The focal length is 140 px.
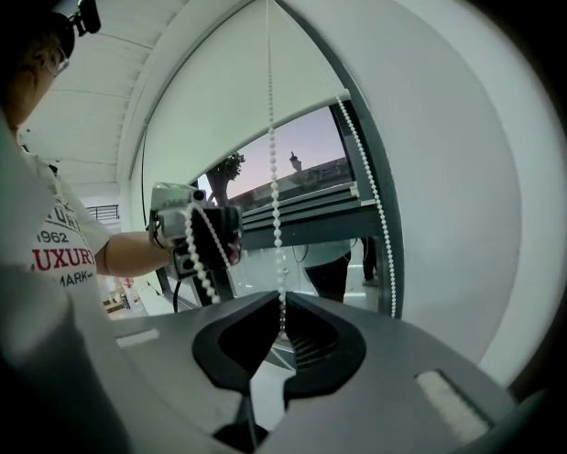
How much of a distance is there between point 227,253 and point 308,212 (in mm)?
230

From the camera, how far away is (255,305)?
0.081m

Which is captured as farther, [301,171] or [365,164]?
[301,171]

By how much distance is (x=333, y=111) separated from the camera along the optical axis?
272 millimetres

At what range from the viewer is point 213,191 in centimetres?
55.2

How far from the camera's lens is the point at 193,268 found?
178 millimetres

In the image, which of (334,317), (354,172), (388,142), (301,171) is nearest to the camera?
(334,317)

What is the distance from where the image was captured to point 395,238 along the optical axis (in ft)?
0.771

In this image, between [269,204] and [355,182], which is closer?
[355,182]

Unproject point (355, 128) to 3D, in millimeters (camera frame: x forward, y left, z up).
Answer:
(252, -163, 222)

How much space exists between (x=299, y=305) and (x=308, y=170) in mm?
342

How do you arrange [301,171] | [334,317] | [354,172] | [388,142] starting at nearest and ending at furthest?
[334,317]
[388,142]
[354,172]
[301,171]

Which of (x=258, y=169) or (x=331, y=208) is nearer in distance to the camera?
(x=331, y=208)

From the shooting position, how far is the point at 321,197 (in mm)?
329

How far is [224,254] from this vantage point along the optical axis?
174mm

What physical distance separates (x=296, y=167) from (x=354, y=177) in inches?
6.36

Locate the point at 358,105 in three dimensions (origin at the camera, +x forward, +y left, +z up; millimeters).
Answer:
(221, -164, 264)

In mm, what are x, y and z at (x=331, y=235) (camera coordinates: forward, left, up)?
(335, -119, -21)

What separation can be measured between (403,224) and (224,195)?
0.570 meters

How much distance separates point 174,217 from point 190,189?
0.345 ft

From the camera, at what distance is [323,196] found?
32.6 centimetres

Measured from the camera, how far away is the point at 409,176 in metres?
0.200

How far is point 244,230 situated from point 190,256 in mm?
292
